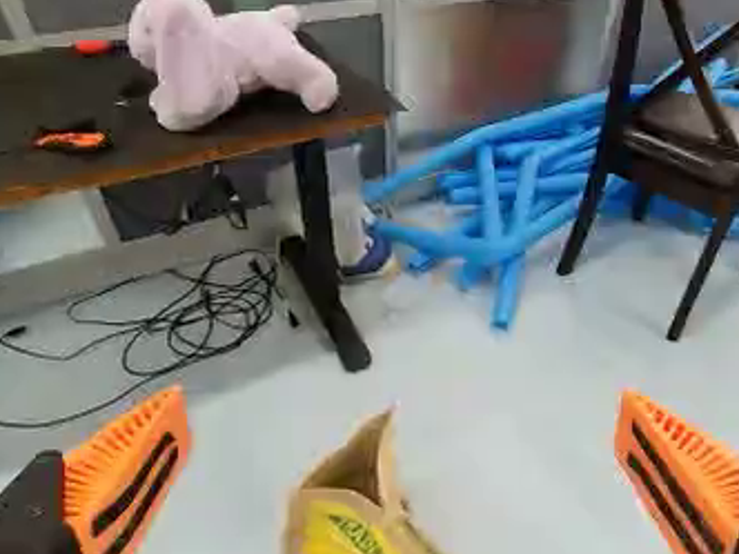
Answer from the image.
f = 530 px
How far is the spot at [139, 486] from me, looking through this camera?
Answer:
about 0.13 m
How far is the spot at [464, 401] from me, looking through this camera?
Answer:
about 1.21 m
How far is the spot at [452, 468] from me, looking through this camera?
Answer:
about 1.08 m
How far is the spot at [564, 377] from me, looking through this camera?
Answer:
about 1.25 m
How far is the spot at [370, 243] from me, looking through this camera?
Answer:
about 1.53 m
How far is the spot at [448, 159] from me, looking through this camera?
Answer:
about 1.75 m
